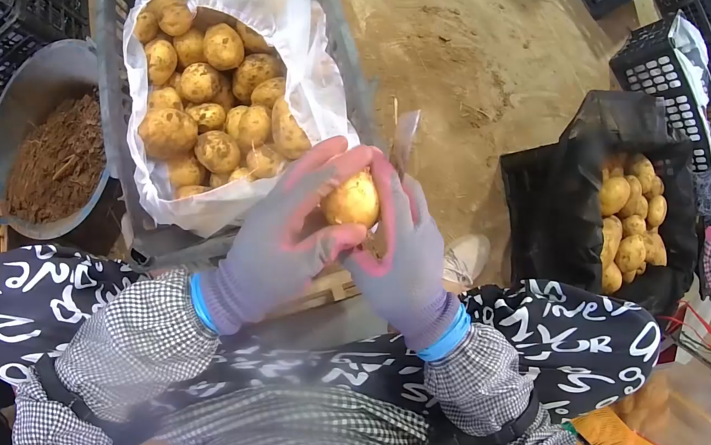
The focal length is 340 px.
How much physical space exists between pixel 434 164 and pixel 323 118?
356 mm

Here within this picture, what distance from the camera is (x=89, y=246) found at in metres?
0.610

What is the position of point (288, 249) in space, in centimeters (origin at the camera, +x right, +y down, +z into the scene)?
(-4.7, 1.9, 23.6)

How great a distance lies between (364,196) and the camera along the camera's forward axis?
0.802 feet

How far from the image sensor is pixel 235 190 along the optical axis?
0.370m

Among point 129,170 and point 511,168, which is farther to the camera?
point 511,168

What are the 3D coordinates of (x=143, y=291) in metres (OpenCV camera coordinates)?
(-0.163, 0.054, 0.222)

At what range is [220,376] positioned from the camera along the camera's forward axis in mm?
327

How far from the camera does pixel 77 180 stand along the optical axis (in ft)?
1.695

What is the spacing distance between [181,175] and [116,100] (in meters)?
0.165

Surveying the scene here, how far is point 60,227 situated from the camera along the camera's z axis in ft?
1.494

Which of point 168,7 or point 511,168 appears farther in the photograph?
point 511,168

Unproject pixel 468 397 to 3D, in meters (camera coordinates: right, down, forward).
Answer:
(0.107, 0.153, 0.264)

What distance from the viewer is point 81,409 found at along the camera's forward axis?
0.184m

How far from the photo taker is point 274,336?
476 millimetres

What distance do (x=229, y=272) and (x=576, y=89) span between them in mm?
1039

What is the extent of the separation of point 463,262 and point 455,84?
37.9cm

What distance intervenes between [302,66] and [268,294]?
0.292 m

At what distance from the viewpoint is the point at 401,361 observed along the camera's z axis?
383mm

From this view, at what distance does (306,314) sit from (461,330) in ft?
0.851
